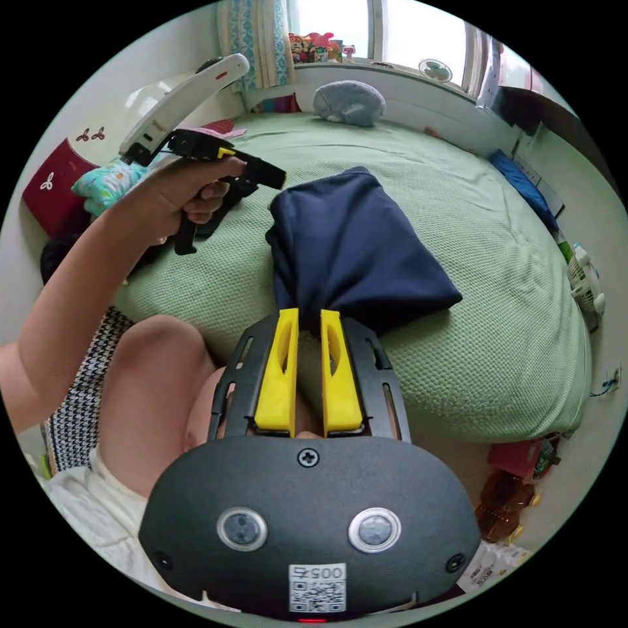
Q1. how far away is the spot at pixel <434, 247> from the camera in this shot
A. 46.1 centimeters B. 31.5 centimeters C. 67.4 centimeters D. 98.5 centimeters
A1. B

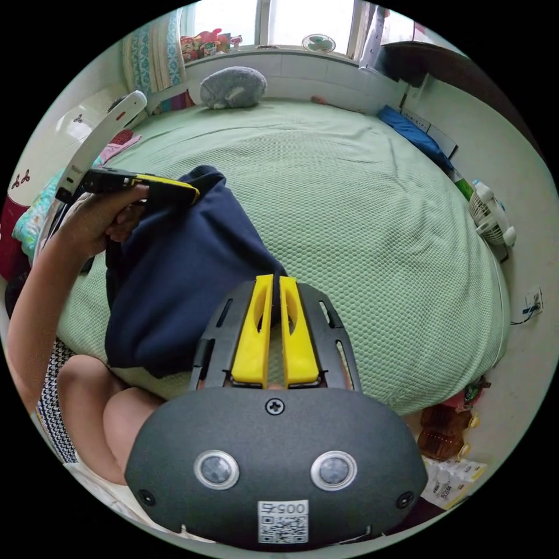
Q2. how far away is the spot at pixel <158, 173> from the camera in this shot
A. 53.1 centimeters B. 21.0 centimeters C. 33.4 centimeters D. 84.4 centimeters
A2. C

